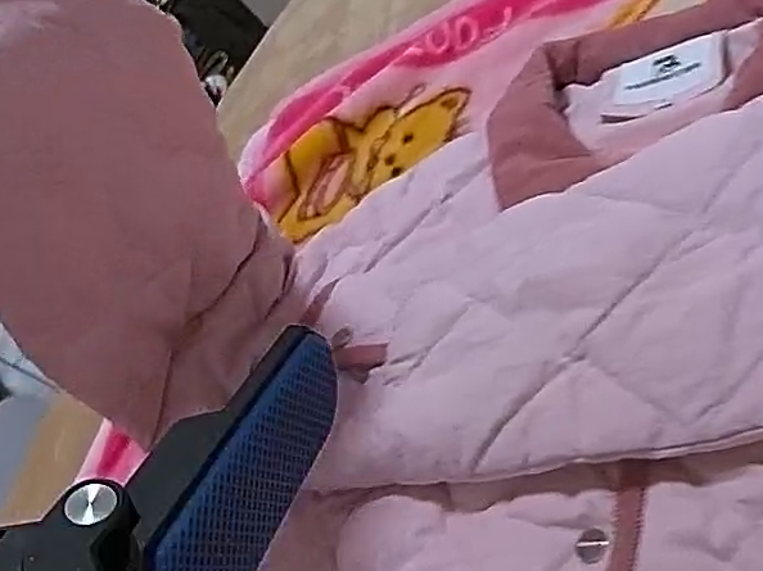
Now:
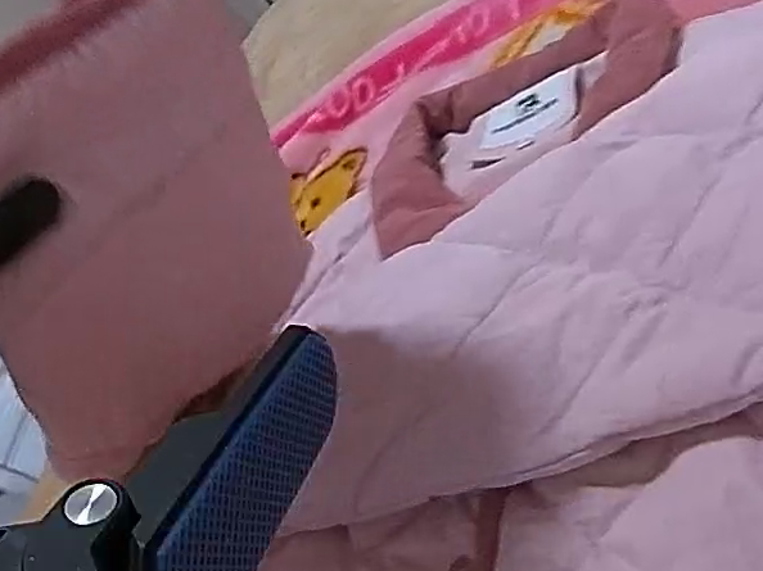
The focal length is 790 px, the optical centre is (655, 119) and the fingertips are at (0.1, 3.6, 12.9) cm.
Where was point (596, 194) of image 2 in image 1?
out of view
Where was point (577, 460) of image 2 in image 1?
[750, 436]
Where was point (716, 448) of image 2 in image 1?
out of view
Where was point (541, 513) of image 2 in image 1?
[694, 489]
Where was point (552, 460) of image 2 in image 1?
[720, 434]
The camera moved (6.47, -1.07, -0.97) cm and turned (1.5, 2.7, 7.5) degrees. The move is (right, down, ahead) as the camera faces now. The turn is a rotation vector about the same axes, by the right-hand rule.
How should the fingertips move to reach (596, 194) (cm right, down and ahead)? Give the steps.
Match in image 1: out of view, so can't triangulate
Depth ≈ 35.0 cm
Right of the camera = (x - centre x) * depth / focal length = (596 - 655) * 35.0 / 790 = -2.6 cm
Down from the camera = (y - centre y) * depth / focal length = (194 - 119) * 35.0 / 790 = 3.3 cm
From the fingertips = (right, down, depth) - fingertips = (-2.6, 3.3, 35.0) - (0.1, 3.6, 12.9) = (-2.7, -0.3, 22.1) cm
Between the fingers? no
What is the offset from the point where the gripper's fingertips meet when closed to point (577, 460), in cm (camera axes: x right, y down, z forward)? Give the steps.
Match in image 1: (750, 436)
Lens distortion: too large to triangulate
Depth ≈ 26.8 cm
Right of the camera ≈ -2.8 cm
Down from the camera ≈ 12.4 cm
From the fingertips = (right, down, depth) - fingertips = (-2.8, 12.4, 26.8) - (0.1, 3.6, 12.9) = (-2.9, 8.8, 13.9) cm
Between the fingers? no
